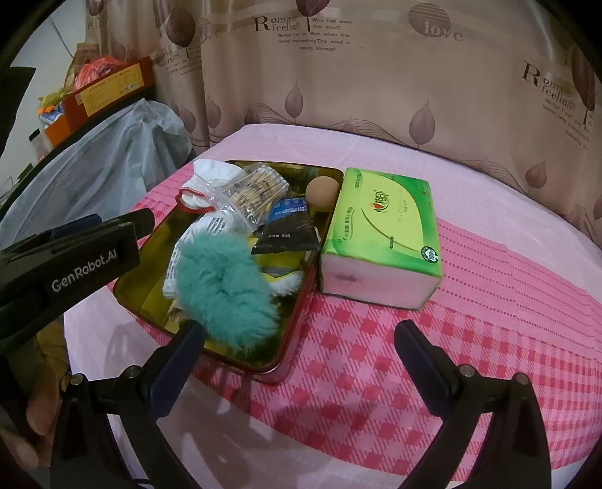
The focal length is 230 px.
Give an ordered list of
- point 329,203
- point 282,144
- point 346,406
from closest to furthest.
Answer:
1. point 346,406
2. point 329,203
3. point 282,144

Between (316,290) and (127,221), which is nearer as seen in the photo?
(127,221)

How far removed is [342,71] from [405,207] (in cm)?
34.8

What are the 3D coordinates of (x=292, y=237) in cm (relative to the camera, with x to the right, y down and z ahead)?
(-0.6, -1.2, 17.3)

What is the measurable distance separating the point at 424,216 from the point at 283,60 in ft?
1.505

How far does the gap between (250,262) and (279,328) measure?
50 mm

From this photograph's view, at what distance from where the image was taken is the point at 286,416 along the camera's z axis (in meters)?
0.143

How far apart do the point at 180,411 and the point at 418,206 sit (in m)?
0.275

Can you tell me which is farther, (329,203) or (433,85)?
(433,85)

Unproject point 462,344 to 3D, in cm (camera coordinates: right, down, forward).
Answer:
(15.1, 8.3, 16.4)

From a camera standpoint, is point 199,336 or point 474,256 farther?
point 474,256

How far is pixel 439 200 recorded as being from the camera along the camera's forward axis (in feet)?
0.969

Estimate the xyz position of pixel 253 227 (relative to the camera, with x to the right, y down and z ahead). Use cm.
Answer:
(-4.3, -2.5, 21.2)

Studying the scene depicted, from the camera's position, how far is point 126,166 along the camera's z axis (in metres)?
0.576

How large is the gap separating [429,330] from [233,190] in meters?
0.232

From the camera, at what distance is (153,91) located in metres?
0.568

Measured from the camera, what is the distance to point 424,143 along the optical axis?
370mm

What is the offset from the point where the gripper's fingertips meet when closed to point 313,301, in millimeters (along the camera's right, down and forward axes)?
(11, 6, 78)

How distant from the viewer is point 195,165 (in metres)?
0.252

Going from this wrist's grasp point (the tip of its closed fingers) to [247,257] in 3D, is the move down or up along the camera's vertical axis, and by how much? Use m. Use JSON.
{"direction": "up", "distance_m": 0.034}

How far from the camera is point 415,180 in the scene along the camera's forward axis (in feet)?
0.715

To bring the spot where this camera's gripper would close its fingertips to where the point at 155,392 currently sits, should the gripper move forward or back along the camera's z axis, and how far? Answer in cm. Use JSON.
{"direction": "back", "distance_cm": 7.3}

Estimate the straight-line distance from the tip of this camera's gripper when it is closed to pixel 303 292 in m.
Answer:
0.032

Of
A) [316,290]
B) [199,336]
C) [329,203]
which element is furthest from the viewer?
[329,203]

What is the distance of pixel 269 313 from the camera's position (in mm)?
144

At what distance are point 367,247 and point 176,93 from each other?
623mm

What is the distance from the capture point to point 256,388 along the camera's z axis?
0.158m
